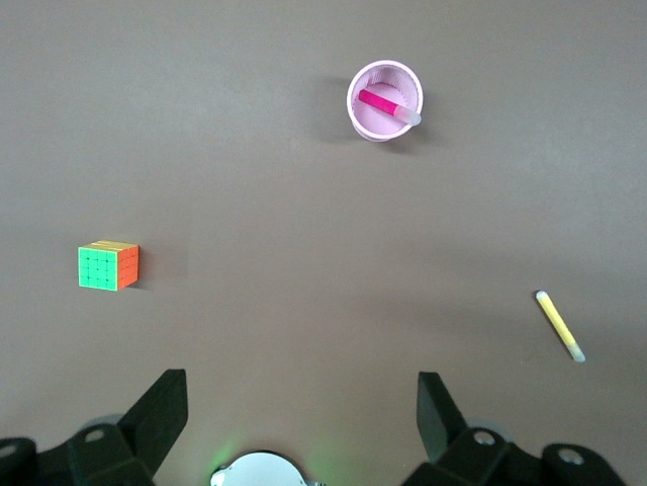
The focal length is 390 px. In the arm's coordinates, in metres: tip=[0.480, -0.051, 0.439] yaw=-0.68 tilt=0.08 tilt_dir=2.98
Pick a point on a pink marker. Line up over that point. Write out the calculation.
Pink marker: pixel (391, 108)
Spot straight below the gripper: (340, 250)
Offset right in the picture ≈ 0.069 m
Offset up in the picture ≈ 0.188 m
Picture right, in the arm's axes = (cos(yaw), sin(yaw)) = (cos(-0.68), sin(-0.68)) = (0.778, -0.629)
Picture up, in the arm's axes = (-sin(yaw), cos(yaw)) = (0.629, 0.778)
Move = offset right × picture right + offset up × picture up = 0.069 × (0.778, -0.629) + 0.188 × (0.629, 0.778) = (0.172, 0.103) m
New position = tip + move = (0.480, -0.051) + (0.172, 0.103) = (0.652, 0.052) m
Length of the move = √(0.172² + 0.103²) = 0.200 m
Lined up already (within 0.02 m)? 0.200 ≥ 0.02, so no
